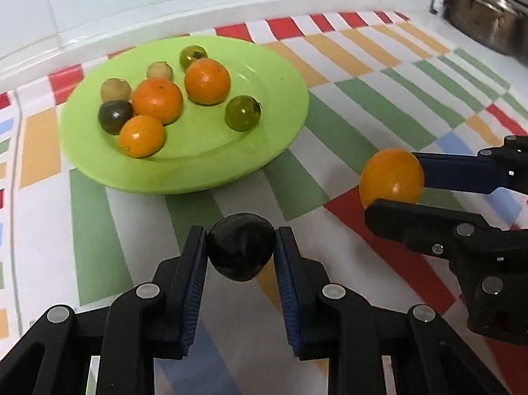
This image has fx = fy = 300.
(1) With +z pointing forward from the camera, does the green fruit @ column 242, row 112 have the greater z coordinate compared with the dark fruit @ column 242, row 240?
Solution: yes
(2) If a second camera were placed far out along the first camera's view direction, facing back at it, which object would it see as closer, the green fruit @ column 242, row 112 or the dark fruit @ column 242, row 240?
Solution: the green fruit
